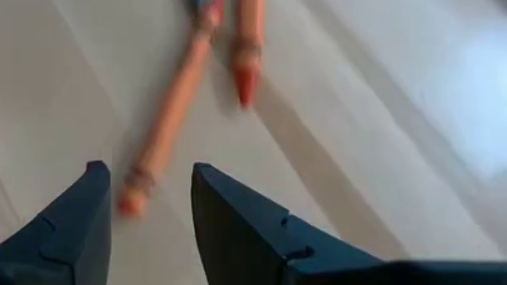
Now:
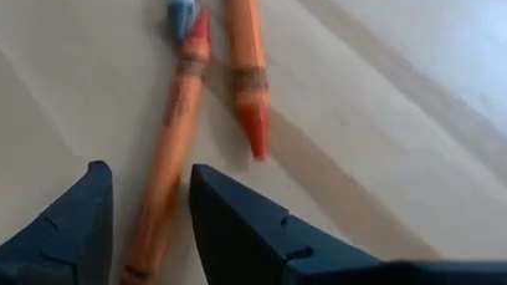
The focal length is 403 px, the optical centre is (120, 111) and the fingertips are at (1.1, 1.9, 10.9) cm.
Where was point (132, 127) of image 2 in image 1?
[149, 72]
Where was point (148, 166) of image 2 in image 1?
[157, 102]
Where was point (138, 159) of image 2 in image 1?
[151, 98]
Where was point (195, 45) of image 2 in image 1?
[209, 14]
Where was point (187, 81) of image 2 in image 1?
[197, 43]
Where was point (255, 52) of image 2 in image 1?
[255, 25]
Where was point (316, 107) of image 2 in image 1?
[296, 78]
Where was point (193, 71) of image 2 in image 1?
[203, 35]
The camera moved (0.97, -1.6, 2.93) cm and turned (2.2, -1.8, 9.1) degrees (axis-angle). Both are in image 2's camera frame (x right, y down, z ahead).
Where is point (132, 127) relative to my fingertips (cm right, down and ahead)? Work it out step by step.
Same point in image 1: (149, 72)
Lens distortion: small
Without the rotation = (149, 72) rotated by (-2.2, 1.8, -9.1) degrees = (156, 82)
Disparity in y = 82 - 127 = -45 px
Pixels from centre = 82 - 111 = -29 px
Depth = (focal length * move down - pixels from centre * move ahead) / disparity = (403 * (-1.6) - (-29) * 2.93) / (-45) = (-644.8 - (-84.97)) / (-45) = -559.83 / (-45) = 12.4 cm
Right of the camera = (x - centre x) * depth / focal length = (132 - 120) * 12.4 / 403 = 0.4 cm
Down from the camera = (y - centre y) * depth / focal length = (127 - 111) * 12.4 / 403 = 0.5 cm
From the fingertips = (right, down, depth) - fingertips = (0.4, 0.5, 12.4) - (1.1, 1.9, 10.9) = (-0.7, -1.4, 1.5) cm
Between the fingers? no
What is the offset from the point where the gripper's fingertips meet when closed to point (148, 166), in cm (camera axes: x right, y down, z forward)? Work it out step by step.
Same point in image 1: (157, 102)
Lens distortion: small
Without the rotation = (157, 102) rotated by (-2.2, 1.8, -9.1) degrees = (169, 111)
Disparity in y = 111 - 166 = -55 px
Pixels from centre = 111 - 111 = 0 px
Depth = (focal length * move down - pixels from centre * move ahead) / disparity = (403 * (-1.6) - 0 * 2.93) / (-55) = (-644.8 - 0) / (-55) = -644.8 / (-55) = 11.7 cm
Right of the camera = (x - centre x) * depth / focal length = (148 - 120) * 11.7 / 403 = 0.8 cm
Down from the camera = (y - centre y) * depth / focal length = (166 - 111) * 11.7 / 403 = 1.6 cm
From the fingertips = (right, down, depth) - fingertips = (0.8, 1.6, 11.7) - (1.1, 1.9, 10.9) = (-0.3, -0.3, 0.8) cm
Between the fingers? maybe
